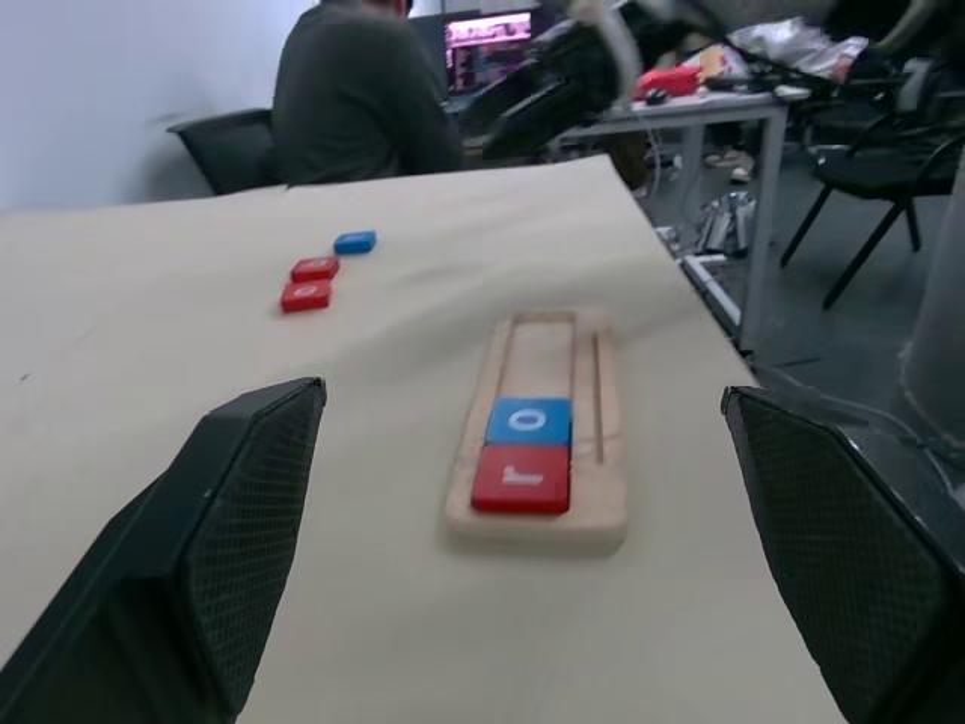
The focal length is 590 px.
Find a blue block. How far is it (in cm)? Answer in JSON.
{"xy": [520, 421], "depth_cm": 22.1}
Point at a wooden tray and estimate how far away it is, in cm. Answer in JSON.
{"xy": [545, 353], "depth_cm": 27.6}
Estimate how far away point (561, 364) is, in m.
0.266
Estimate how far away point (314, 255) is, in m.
0.468
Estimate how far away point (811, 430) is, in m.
0.075
